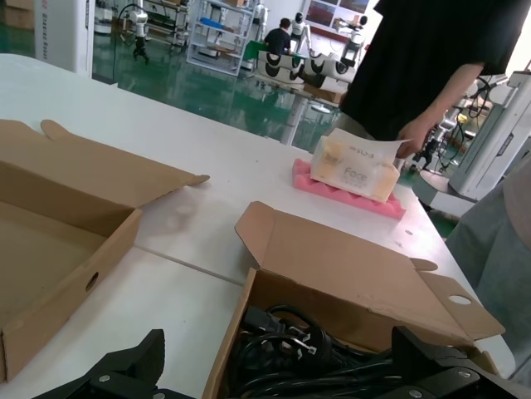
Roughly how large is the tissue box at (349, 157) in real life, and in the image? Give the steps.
Physical span: about 16.6 cm
Endpoints: (317, 147), (399, 175)
Span in the image = sqrt((399 - 317)^2 + (175 - 147)^2) = 87 px
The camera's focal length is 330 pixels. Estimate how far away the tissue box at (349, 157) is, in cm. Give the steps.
Distance from the camera = focal length * physical span / span in the image = 330 * 16.6 / 87 = 63.0 cm
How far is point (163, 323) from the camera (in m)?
0.30
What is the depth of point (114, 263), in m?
0.34
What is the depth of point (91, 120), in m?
0.68
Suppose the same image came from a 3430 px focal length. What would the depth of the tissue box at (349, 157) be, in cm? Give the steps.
Distance from the camera = focal length * physical span / span in the image = 3430 * 16.6 / 87 = 654.5 cm
